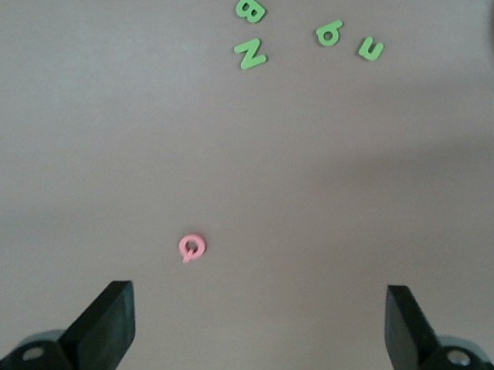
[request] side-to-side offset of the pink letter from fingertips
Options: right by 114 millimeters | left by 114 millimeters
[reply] left by 114 millimeters
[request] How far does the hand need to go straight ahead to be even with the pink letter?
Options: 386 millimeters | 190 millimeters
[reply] 386 millimeters
